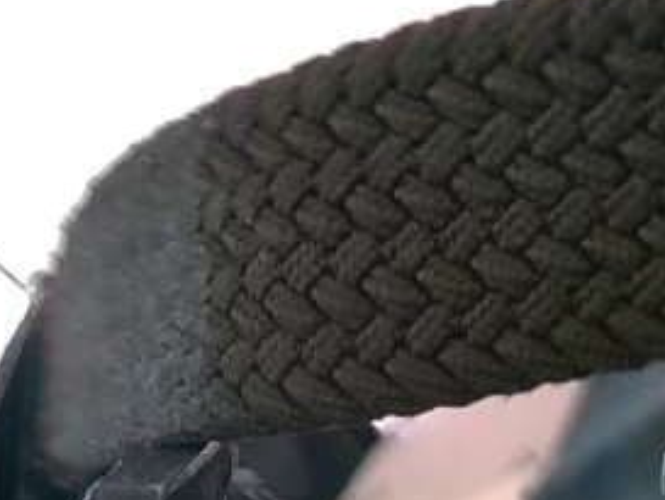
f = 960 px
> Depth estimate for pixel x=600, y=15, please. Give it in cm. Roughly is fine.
8
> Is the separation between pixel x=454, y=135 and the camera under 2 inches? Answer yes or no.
No.
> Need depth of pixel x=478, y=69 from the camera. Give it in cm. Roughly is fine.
8
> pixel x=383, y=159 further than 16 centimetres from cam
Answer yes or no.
No.
